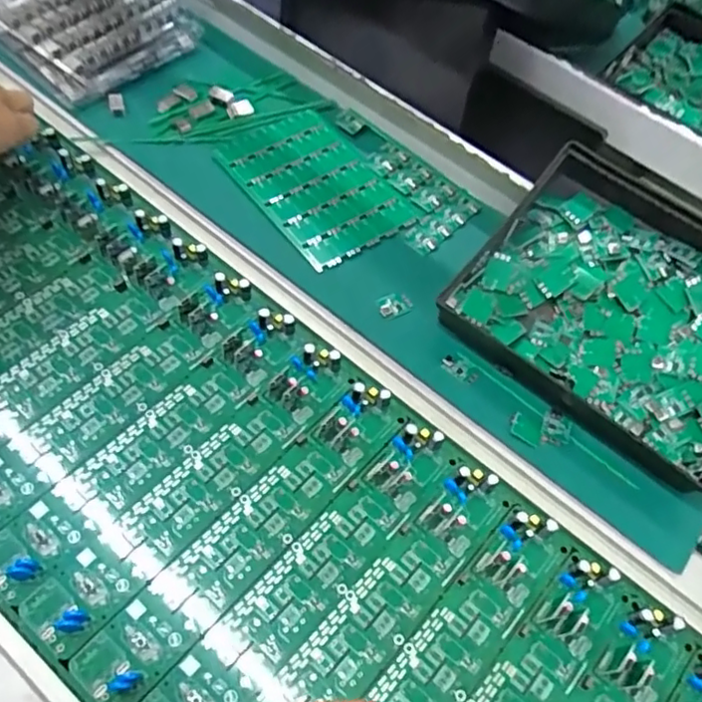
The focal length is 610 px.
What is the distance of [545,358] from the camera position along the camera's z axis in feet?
1.562

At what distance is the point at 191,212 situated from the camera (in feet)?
1.760

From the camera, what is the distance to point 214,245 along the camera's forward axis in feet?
1.715

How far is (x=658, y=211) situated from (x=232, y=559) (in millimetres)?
416

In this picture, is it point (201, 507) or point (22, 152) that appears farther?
point (22, 152)

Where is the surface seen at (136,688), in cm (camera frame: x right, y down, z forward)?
(-12.9, 20.3, 33.4)

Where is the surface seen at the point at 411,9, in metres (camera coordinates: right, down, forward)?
(0.059, -0.348, 0.699)

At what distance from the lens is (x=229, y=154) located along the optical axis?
59.7 centimetres

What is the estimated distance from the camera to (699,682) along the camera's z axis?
37.6 cm

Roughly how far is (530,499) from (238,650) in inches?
8.95

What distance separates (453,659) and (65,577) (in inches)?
9.97

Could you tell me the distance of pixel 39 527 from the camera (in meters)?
0.379

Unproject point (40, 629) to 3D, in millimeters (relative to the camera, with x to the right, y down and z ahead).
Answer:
(-192, 172, 344)

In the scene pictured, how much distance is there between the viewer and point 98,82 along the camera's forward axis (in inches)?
23.83

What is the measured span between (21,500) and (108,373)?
0.362ft

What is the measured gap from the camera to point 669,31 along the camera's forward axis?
28.77 inches

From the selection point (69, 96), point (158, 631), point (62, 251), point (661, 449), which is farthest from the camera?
point (69, 96)

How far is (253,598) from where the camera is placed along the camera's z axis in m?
0.371

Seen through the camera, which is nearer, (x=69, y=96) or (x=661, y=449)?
(x=661, y=449)

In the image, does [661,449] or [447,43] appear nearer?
[661,449]

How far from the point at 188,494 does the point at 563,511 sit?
0.263m

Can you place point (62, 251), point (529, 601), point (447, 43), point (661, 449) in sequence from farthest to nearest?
point (447, 43) → point (62, 251) → point (661, 449) → point (529, 601)

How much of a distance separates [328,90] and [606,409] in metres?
0.398
